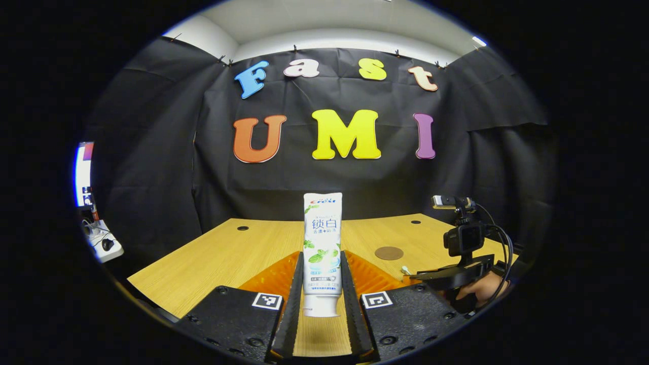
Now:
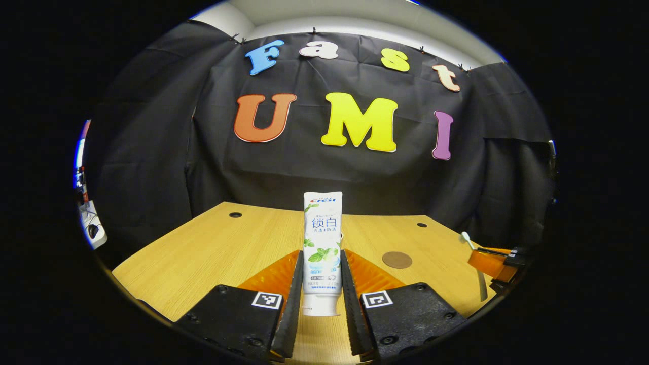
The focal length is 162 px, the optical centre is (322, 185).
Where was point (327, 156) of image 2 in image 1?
[319, 169]
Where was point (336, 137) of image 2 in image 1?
[325, 151]
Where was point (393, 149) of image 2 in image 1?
[378, 155]
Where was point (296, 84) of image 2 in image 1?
[284, 105]
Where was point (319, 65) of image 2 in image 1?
[303, 84]
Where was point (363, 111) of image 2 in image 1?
[347, 124]
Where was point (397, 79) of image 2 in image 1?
[375, 89]
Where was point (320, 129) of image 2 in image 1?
[310, 145]
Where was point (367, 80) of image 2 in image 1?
[348, 94]
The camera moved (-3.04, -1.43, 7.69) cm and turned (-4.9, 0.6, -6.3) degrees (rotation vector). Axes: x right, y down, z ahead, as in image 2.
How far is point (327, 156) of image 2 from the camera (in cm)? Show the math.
Same point in image 1: (319, 169)
Lens distortion: small
With the camera's turn undone = (319, 169) rotated by (4.9, -0.6, 6.3) degrees = (320, 155)
Parallax in x = 320 − 327 = -7 px, too small to triangulate
Depth ≈ 68.5 cm
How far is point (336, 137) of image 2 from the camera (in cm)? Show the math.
Same point in image 1: (325, 151)
Lens distortion: too large to triangulate
Depth ≈ 67.5 cm
